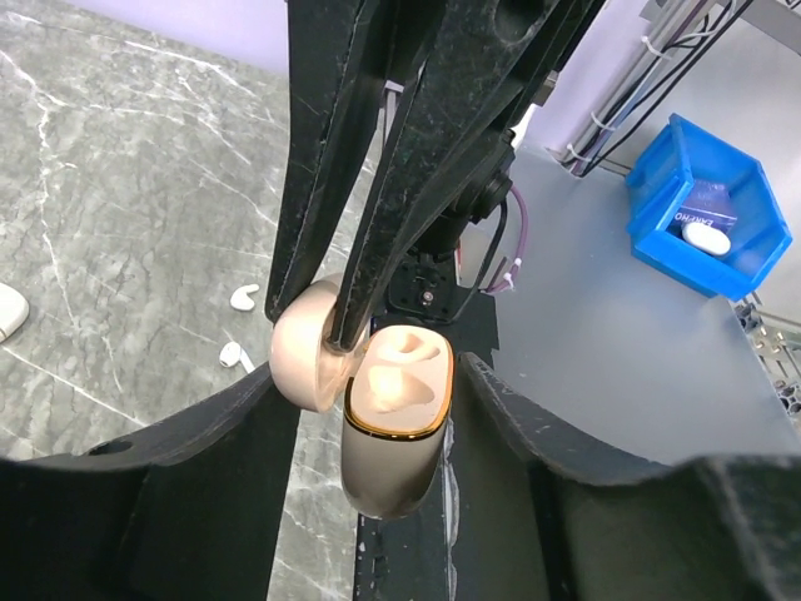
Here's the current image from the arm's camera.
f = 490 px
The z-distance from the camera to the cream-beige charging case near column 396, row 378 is 11.0cm.
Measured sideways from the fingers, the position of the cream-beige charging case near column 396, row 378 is 0.6cm right.
